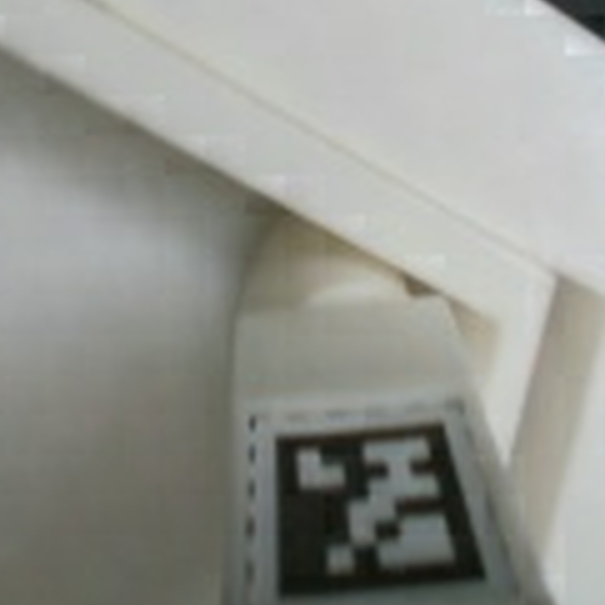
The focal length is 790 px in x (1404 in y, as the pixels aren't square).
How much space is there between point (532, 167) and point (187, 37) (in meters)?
0.051

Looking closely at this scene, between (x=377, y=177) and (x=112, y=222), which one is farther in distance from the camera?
(x=112, y=222)

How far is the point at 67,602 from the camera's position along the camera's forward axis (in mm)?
148

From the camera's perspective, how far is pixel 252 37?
106 millimetres

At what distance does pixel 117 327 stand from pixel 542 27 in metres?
0.076

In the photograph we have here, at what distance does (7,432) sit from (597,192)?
101mm

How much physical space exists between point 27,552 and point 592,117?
0.105 metres

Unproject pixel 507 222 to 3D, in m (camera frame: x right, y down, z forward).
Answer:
(0.030, -0.007, 0.116)

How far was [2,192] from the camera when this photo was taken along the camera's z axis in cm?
13.2

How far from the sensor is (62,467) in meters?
0.143

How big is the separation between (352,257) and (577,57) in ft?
0.121

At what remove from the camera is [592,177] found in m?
0.116

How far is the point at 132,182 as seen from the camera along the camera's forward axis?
0.442ft

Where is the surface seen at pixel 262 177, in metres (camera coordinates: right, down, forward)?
(-0.006, -0.010, 0.110)

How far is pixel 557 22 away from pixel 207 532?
81 mm

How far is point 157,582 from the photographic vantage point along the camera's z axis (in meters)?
0.150

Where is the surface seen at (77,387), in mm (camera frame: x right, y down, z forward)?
(-39, 8, 141)

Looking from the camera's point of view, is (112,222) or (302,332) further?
(112,222)

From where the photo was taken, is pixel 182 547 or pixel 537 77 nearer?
pixel 537 77

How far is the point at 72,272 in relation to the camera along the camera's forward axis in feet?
0.448

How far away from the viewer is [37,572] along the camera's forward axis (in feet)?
0.479
